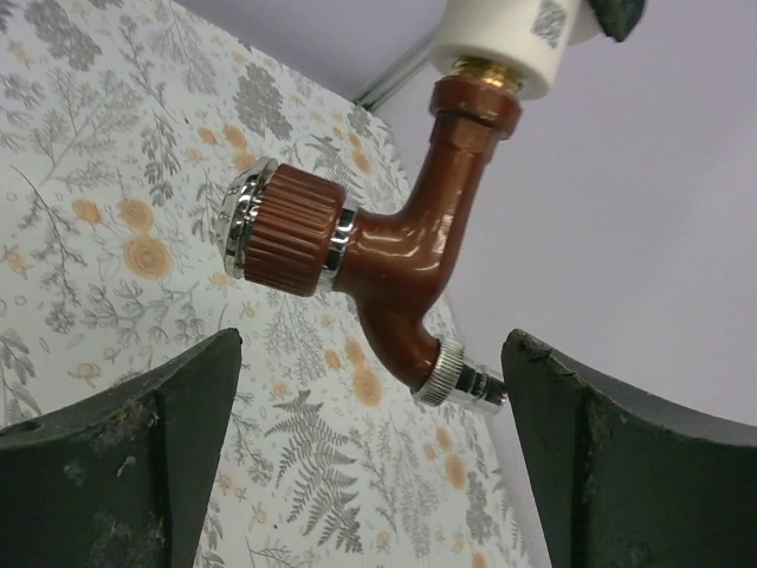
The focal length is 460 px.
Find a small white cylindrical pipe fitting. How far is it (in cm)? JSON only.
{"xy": [524, 34], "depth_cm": 11.8}
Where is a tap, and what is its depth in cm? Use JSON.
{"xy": [292, 236], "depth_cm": 12.5}
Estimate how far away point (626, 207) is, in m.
0.592
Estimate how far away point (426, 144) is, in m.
0.798
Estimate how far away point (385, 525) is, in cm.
45.7
